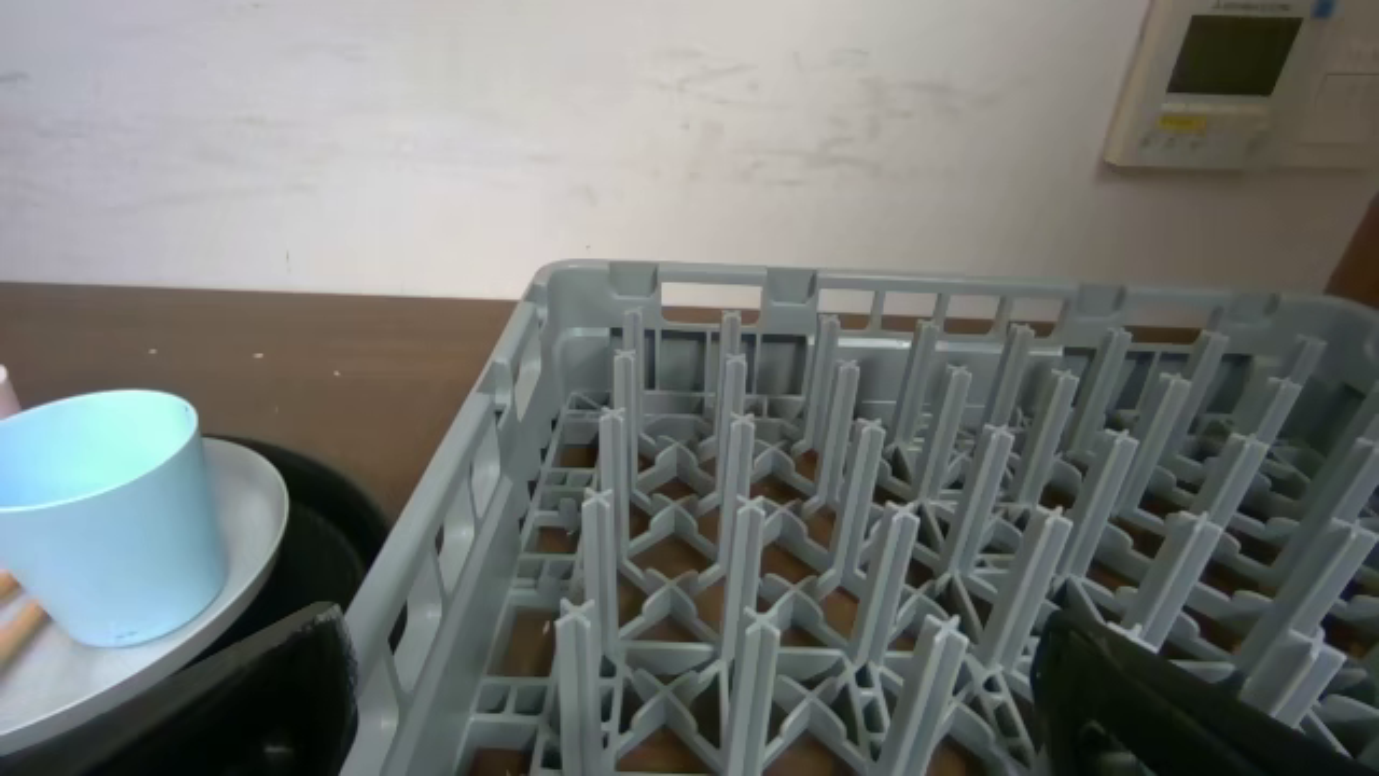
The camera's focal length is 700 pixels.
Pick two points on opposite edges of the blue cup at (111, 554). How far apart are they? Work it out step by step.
True size ≈ 10.2 cm
Edges: (79, 398), (130, 643)
Size in pixels = √((130 − 79)² + (643 − 398)²) = 250 px
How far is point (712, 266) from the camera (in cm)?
43.2
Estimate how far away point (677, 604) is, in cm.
30.1
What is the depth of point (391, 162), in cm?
57.4
